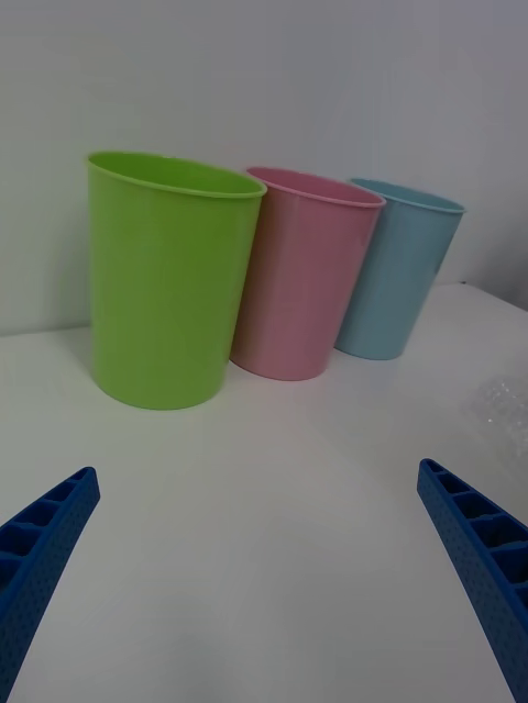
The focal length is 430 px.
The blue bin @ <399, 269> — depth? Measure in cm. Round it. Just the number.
56
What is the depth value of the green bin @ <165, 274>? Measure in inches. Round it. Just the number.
14
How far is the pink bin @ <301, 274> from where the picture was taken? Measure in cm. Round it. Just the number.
45
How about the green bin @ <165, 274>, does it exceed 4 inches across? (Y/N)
Y
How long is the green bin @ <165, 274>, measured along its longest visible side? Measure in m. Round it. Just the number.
0.25
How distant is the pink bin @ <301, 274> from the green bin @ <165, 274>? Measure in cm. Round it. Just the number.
16
